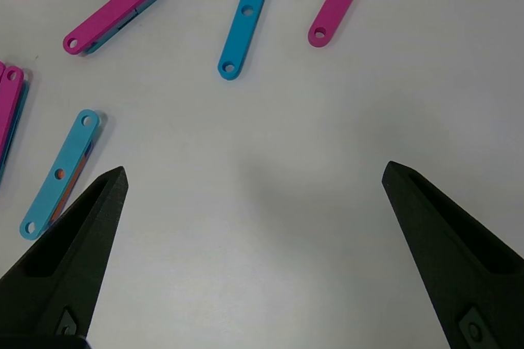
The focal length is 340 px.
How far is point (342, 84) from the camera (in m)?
0.257
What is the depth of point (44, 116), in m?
0.300
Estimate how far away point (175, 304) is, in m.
0.256
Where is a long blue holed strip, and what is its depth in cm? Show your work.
Location: (45, 209)
Endpoints: (29, 239), (96, 113)
Apparent size = √((96 − 29)² + (239 − 113)²) = 143 px
Physical size ≈ 11.7 cm
Depth = focal length × physical size ÷ apparent size = 340 × 11.7 ÷ 143 = 27.8 cm
